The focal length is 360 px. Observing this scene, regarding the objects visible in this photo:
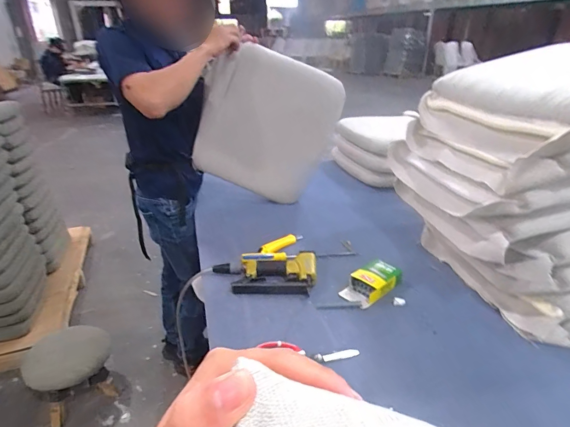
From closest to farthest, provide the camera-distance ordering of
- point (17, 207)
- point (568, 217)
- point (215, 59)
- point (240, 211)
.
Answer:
1. point (568, 217)
2. point (215, 59)
3. point (240, 211)
4. point (17, 207)

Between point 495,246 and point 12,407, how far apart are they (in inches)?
77.82

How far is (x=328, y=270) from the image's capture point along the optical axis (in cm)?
95.3

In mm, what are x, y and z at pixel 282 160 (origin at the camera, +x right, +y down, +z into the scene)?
(-12, -212, 1434)

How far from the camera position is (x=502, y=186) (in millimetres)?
615

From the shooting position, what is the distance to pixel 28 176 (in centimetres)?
207.2

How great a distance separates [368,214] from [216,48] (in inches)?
28.30

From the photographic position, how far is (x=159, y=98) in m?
0.929

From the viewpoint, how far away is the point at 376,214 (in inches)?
49.41

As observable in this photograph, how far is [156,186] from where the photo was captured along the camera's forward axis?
51.04 inches

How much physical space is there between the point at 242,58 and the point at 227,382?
3.531ft

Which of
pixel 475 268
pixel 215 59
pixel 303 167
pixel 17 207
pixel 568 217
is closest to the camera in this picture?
pixel 568 217

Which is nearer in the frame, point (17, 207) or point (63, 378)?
point (63, 378)

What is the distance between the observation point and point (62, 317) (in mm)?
1838

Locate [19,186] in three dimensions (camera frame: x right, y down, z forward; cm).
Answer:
(-141.7, -14.6, 191.8)

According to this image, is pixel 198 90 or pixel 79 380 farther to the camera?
pixel 79 380

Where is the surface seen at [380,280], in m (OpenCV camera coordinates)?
(0.224, 0.157, 0.841)

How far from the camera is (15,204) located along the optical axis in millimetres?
1873

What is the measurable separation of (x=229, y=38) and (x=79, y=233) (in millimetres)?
2151

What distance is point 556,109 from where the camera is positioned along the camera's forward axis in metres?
0.587

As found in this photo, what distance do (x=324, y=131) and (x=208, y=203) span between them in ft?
1.688

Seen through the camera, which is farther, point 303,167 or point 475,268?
point 303,167

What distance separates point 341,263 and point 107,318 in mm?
1627
